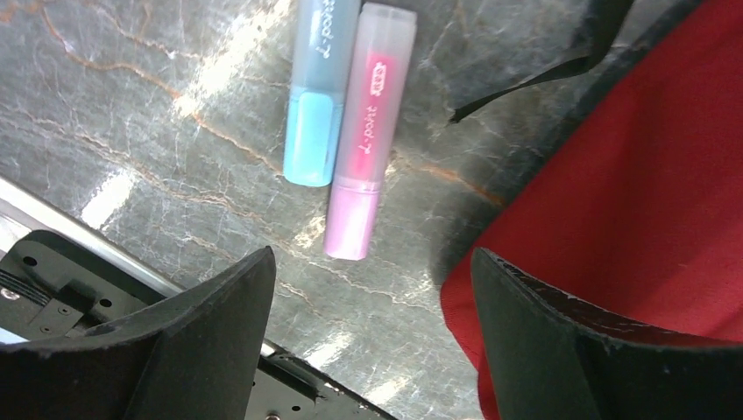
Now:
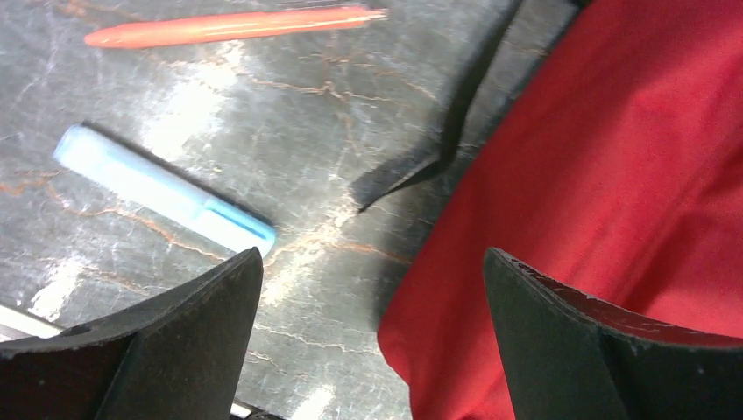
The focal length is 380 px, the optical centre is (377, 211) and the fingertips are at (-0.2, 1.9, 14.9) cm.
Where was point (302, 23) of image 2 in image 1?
out of view
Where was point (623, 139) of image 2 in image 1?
out of view
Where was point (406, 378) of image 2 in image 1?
[467, 347]
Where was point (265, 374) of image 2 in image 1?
[297, 313]
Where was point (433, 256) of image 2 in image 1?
[537, 200]
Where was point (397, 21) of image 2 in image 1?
out of view
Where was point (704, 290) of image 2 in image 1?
out of view
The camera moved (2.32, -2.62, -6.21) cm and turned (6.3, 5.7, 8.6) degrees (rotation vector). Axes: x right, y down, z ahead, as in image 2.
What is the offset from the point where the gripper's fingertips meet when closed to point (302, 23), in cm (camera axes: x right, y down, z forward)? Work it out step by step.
Match in image 1: out of view, so can't triangulate
Estimated depth ≈ 19.5 cm
Right of the camera = (x - centre x) · depth / focal length = (302 - 377) · 19.5 / 380 = -3.8 cm
Down from the camera = (y - centre y) · depth / focal length = (23 - 211) · 19.5 / 380 = -9.6 cm
From the fingertips = (right, down, depth) - fingertips = (-3.8, -9.6, 19.5) - (-0.2, 1.9, 14.9) = (-3.6, -11.5, 4.6) cm
Between the fingers? no
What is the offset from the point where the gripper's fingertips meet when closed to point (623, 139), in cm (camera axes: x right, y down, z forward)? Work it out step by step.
Match in image 1: out of view, so can't triangulate
Estimated depth ≈ 16.6 cm
Right of the camera ≈ 10.9 cm
Down from the camera ≈ -3.2 cm
From the fingertips = (right, down, depth) - fingertips = (10.9, -3.2, 16.6) - (-0.2, 1.9, 14.9) = (11.1, -5.1, 1.7) cm
Between the fingers? no
